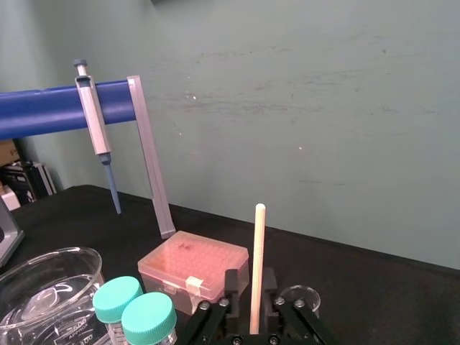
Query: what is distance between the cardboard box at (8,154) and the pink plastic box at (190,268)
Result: 1.680 m
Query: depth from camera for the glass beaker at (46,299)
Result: 0.260 m
